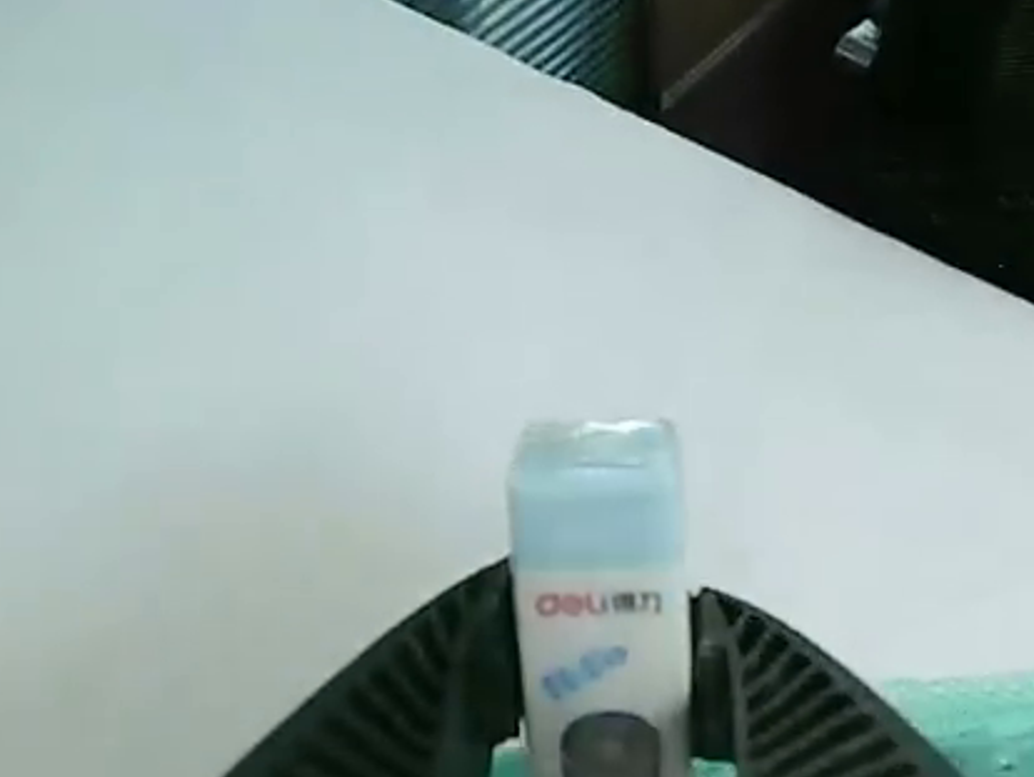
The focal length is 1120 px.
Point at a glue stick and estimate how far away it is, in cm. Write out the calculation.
Location: (598, 488)
Opposite edges: (525, 716), (687, 707)
Size in the image = √((687 − 525)² + (716 − 707)²) = 162 px
Actual size ≈ 1.8 cm
Distance from the camera = focal length × actual size ÷ size in the image = 1120 × 1.8 ÷ 162 = 12.4 cm
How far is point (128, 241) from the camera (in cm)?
45.3
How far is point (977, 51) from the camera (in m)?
0.708
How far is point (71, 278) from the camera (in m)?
0.440
